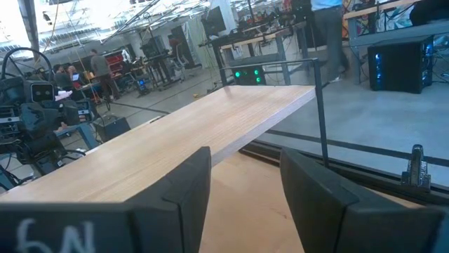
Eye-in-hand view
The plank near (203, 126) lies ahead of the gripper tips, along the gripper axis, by 17.4 cm.
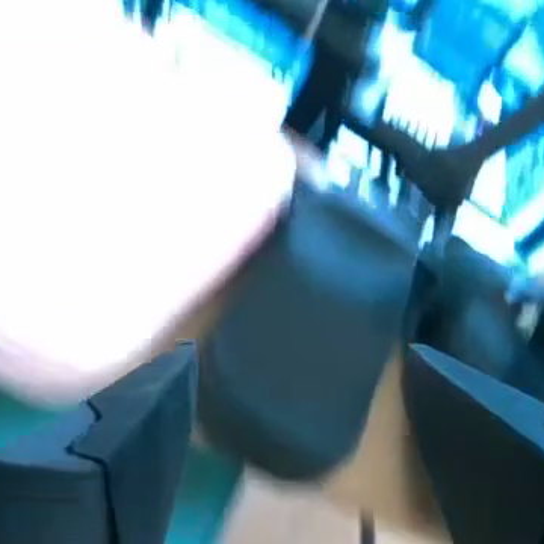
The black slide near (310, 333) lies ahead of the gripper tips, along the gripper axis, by 7.2 cm.
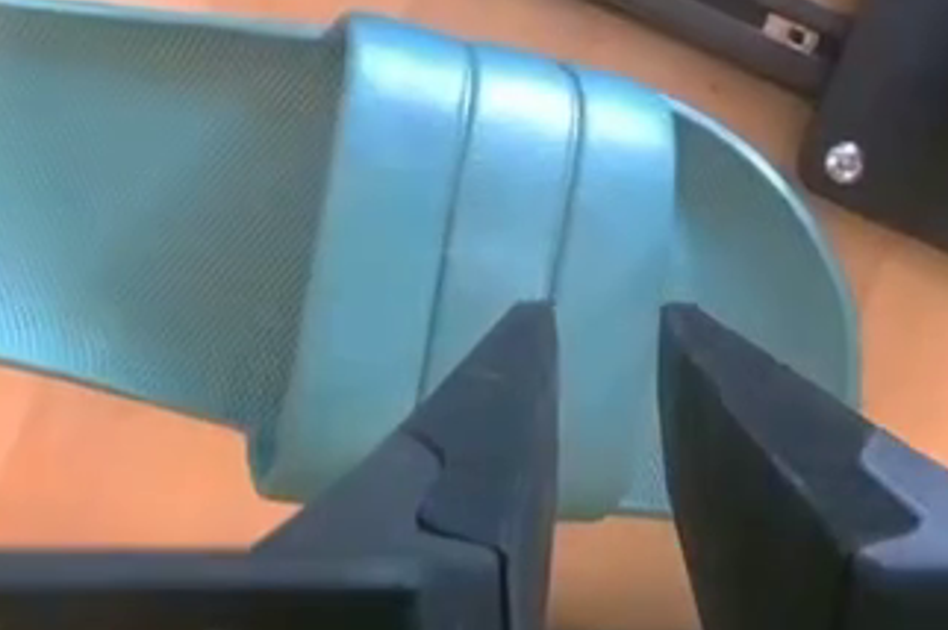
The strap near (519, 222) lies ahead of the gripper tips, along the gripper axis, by 8.2 cm.
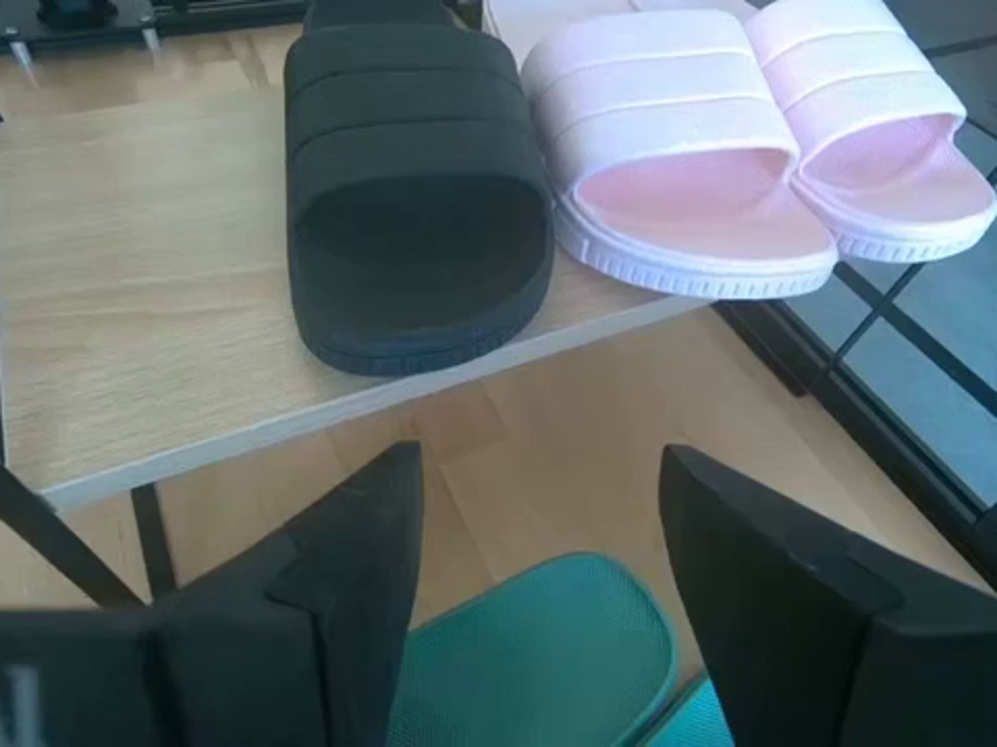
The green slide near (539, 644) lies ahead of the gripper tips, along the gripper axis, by 13.2 cm.
